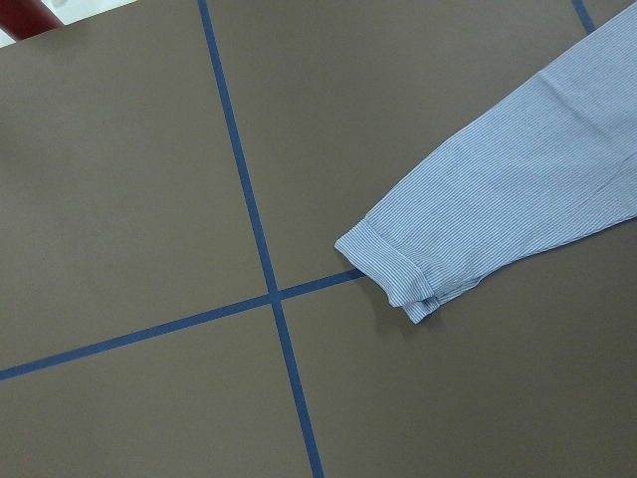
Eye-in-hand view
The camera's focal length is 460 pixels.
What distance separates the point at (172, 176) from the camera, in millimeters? ~511mm.
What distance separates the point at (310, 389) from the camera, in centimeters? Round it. ~45cm.
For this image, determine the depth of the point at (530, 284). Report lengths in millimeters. ~446mm.
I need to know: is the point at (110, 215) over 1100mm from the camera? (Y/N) N.
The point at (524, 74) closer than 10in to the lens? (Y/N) N.
